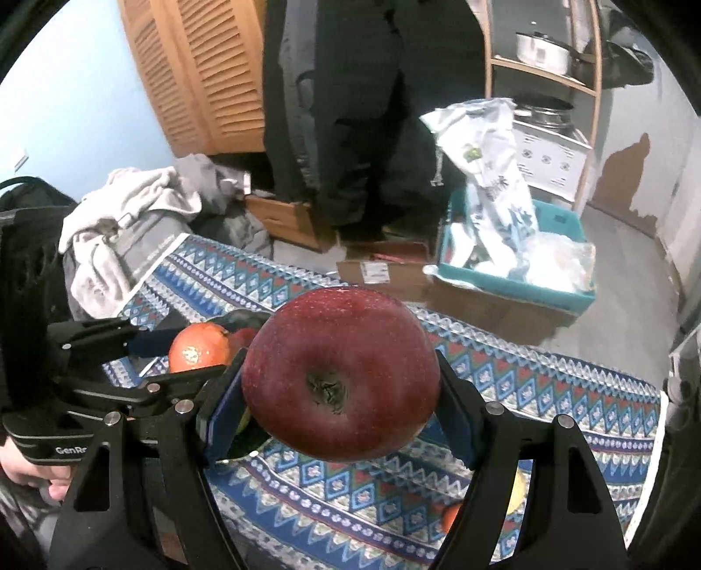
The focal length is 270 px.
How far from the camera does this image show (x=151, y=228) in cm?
56.8

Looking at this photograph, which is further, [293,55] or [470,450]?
[293,55]

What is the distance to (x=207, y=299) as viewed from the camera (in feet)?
1.643

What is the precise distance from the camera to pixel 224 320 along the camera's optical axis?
40.7 cm

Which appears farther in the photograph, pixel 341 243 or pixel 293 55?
pixel 341 243

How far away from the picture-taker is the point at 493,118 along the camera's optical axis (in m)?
0.398

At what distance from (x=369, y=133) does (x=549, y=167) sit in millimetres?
448

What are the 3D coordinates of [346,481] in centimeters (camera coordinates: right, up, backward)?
(0.9, -23.3, -25.8)

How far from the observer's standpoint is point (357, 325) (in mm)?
74

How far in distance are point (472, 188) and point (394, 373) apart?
48.1 cm

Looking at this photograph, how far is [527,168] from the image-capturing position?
49.9 centimetres

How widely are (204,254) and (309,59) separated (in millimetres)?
474

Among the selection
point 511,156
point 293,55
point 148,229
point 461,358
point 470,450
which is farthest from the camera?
point 148,229

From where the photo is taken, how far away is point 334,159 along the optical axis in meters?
0.507

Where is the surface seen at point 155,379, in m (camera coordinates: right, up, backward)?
(-0.092, -0.048, -0.107)

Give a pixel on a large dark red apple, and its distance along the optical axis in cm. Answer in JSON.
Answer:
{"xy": [340, 373], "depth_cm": 6.9}

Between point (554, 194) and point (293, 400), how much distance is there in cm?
75.2

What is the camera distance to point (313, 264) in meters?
1.006
